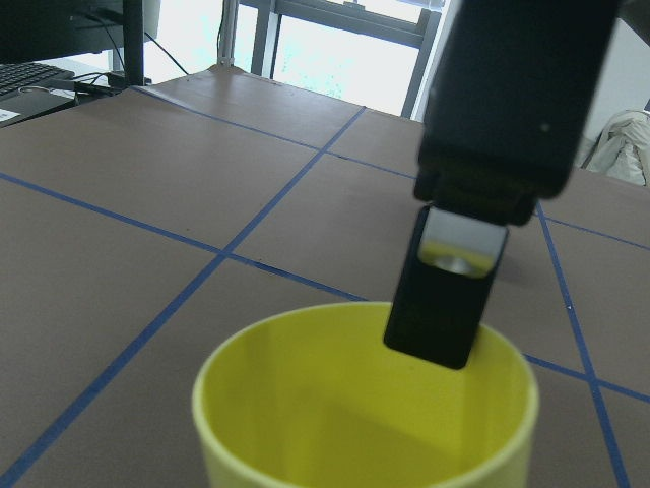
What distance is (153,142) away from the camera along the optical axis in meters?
0.729

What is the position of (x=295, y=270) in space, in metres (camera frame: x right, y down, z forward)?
(-0.033, 0.028, 0.524)

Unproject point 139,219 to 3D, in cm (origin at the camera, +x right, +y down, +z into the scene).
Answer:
(-21.5, -3.1, 54.6)

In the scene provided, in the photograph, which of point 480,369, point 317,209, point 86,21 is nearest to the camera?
point 480,369

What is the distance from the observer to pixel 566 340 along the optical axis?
52.2cm

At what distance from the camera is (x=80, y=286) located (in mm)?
431

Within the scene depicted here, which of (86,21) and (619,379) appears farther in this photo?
(86,21)

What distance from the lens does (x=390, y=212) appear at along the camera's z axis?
2.305ft

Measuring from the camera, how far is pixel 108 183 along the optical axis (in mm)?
597

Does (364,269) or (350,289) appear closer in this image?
(350,289)

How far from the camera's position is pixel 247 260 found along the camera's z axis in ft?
1.711

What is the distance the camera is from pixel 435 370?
0.130 m

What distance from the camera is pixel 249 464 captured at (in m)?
0.122

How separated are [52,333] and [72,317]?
0.022 metres

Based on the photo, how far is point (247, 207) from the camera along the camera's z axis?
622mm

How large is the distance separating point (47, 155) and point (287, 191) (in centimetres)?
32.4

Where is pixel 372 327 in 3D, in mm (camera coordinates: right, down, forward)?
(13, 23, 135)

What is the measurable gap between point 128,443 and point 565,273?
58.2 centimetres

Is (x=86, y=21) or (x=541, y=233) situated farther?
(x=86, y=21)

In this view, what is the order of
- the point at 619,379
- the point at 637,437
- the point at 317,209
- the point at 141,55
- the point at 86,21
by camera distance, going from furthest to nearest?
the point at 141,55 → the point at 86,21 → the point at 317,209 → the point at 619,379 → the point at 637,437

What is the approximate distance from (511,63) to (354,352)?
89mm

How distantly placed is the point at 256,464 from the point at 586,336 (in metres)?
0.522
